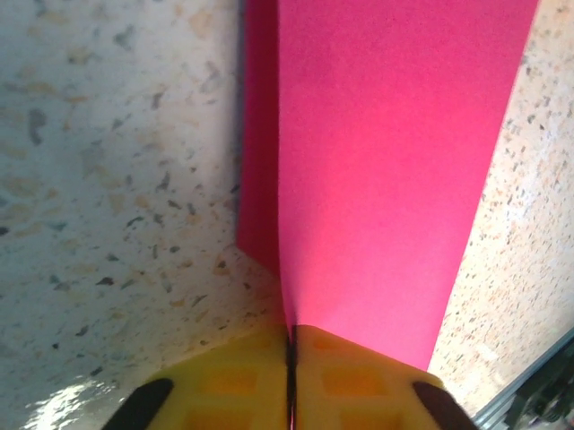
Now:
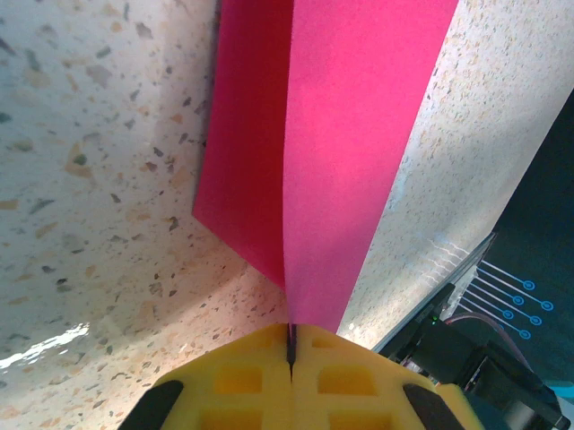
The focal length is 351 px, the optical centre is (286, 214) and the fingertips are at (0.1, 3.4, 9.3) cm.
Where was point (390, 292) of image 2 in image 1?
[523, 326]
